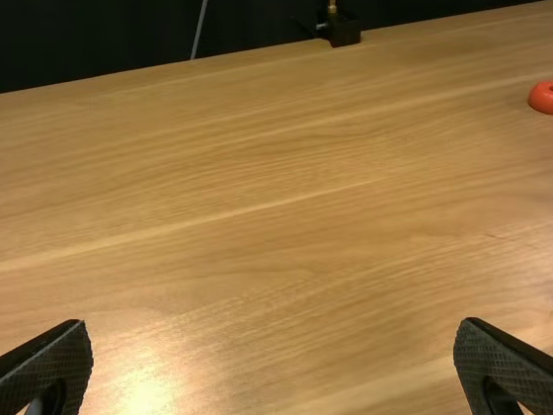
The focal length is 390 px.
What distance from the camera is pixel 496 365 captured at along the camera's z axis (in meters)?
0.07

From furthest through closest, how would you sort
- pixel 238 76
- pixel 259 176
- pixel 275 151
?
pixel 238 76 > pixel 275 151 > pixel 259 176

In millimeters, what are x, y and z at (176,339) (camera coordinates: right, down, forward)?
(-61, 81, 235)

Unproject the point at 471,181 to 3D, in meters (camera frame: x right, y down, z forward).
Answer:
(0.164, -0.022, 0.328)

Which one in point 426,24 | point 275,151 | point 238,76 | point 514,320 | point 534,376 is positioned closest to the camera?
point 534,376

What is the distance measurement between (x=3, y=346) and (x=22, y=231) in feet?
0.36

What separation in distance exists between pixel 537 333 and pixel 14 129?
53.9 centimetres

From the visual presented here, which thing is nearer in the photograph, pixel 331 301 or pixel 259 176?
pixel 331 301

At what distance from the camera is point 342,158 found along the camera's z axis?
1.189 feet

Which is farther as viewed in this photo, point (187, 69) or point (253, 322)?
point (187, 69)

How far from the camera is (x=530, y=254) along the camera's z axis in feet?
0.88

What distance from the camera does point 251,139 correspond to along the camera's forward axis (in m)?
0.40

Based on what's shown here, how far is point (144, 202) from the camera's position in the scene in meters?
0.34

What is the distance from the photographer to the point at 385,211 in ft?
1.01

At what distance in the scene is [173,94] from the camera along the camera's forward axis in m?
0.49

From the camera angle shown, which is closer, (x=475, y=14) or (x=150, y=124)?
(x=150, y=124)

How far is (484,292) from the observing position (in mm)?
246

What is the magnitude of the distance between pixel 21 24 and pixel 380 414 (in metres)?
0.68

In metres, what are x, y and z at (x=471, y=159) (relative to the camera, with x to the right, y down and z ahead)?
(0.176, -0.043, 0.350)

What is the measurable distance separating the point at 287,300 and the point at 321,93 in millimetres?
293

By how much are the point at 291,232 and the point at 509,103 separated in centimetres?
29.9

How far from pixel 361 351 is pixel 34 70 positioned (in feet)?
2.15

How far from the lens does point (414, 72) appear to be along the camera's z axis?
0.49 m
